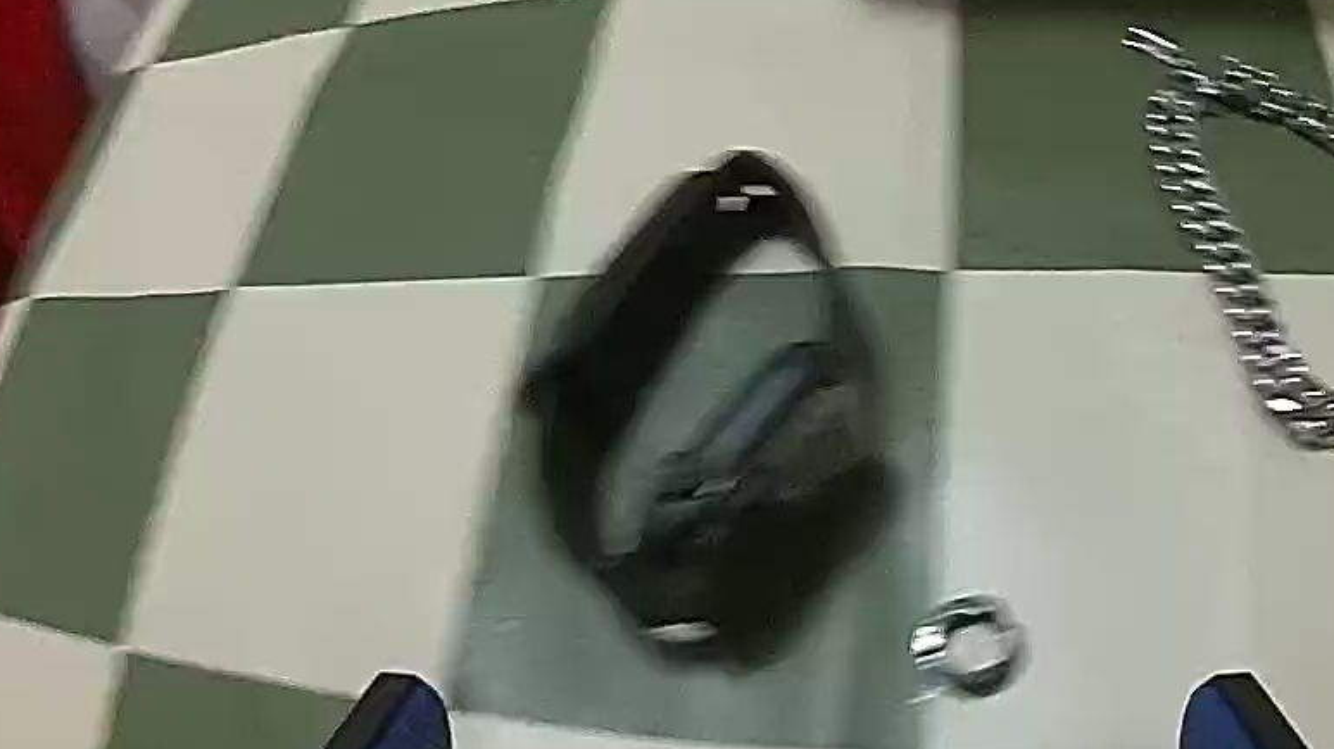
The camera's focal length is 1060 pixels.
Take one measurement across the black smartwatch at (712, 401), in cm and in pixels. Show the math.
Real span ≈ 5.7 cm
Opposite edges: (584, 291), (866, 533)
Span in pixels = √((866 - 584)² + (533 - 291)²) = 372 px
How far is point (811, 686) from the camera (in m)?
0.145
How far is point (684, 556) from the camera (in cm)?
13.0
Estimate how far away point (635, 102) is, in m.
0.204
